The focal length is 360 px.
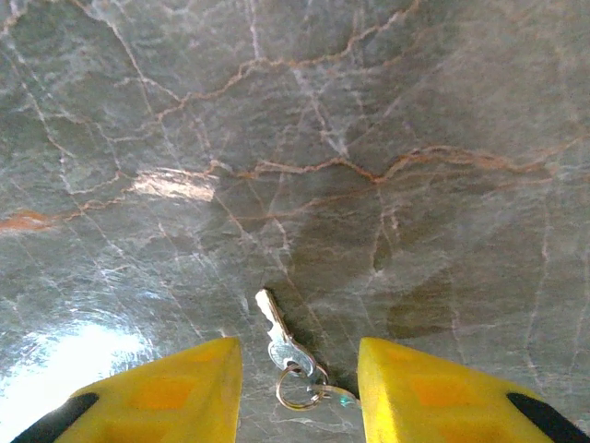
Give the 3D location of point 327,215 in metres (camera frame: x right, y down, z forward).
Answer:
(0.006, -0.001, 0.076)

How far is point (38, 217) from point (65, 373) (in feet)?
0.22

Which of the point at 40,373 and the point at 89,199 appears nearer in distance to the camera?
the point at 89,199

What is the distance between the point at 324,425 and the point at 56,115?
0.378 ft

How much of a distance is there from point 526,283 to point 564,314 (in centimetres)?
1.3

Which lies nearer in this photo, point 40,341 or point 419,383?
point 419,383

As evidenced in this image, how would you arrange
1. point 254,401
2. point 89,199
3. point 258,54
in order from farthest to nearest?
point 254,401 → point 89,199 → point 258,54

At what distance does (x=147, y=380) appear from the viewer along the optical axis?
0.07m

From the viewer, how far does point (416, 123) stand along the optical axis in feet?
0.21

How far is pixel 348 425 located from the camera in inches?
4.53

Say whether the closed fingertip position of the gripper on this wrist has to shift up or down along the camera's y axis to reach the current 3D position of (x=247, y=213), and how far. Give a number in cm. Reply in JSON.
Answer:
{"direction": "up", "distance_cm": 3.6}

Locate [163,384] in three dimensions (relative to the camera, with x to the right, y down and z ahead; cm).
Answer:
(-2.7, 3.3, 7.2)

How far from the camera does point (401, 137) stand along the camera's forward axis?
0.07 metres

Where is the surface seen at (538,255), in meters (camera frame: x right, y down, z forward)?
(0.049, 0.008, 0.073)

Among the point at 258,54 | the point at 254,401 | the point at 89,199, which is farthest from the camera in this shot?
the point at 254,401

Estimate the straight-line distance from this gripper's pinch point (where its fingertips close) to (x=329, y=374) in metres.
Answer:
0.02

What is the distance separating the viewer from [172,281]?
3.69 inches

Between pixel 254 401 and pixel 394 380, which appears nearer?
pixel 394 380

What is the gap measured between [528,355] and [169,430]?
0.08 meters

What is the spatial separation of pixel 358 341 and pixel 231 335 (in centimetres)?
3.5

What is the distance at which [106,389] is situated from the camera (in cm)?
6.6

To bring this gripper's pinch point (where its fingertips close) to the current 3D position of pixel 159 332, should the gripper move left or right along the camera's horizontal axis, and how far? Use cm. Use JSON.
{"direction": "left", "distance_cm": 4.1}

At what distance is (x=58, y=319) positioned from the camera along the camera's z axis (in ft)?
0.36

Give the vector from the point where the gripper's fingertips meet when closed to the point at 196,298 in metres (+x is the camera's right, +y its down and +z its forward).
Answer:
(-0.027, -0.014, 0.002)

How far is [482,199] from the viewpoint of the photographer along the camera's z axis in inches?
2.72

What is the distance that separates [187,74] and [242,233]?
3.5 centimetres

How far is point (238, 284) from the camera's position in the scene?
0.297ft
